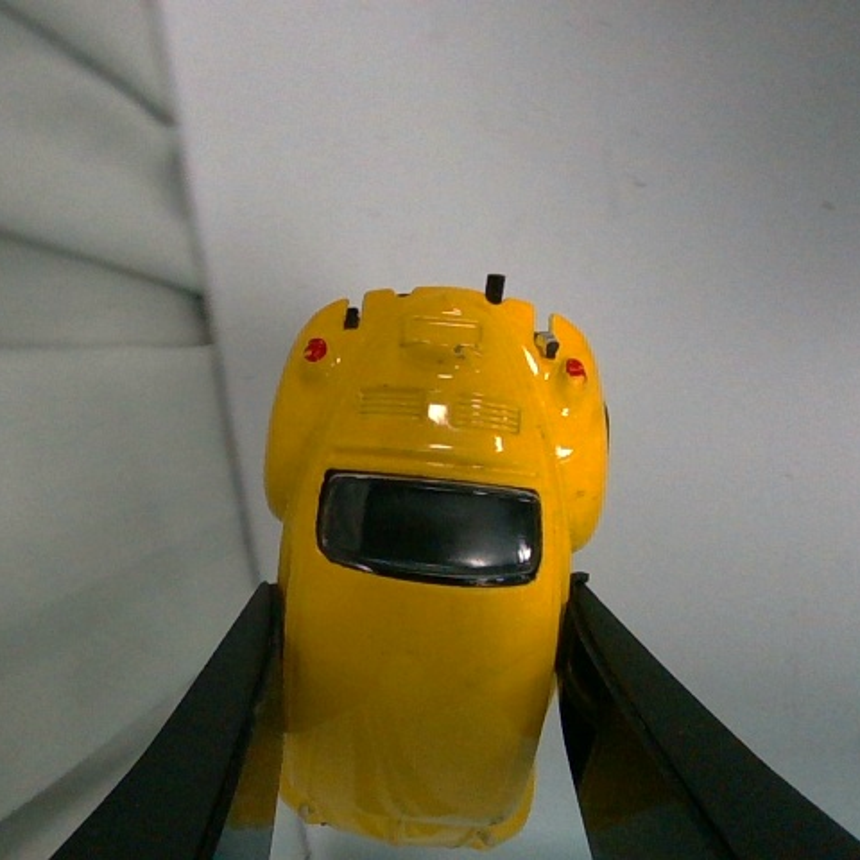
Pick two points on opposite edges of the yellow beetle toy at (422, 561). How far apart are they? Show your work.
True size ≈ 3.5 cm
Opposite edges: (282, 561), (570, 561)
Apparent size = 570 - 282 = 288 px
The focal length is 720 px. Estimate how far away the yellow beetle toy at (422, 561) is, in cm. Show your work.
Depth = focal length * true size / apparent size = 720 * 3.5 / 288 = 8.8 cm
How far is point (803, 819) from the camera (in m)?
0.061
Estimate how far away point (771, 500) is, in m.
0.231
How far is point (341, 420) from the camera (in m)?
0.088
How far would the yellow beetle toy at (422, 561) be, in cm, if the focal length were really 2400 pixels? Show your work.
Depth = focal length * true size / apparent size = 2400 * 3.5 / 288 = 29.2 cm
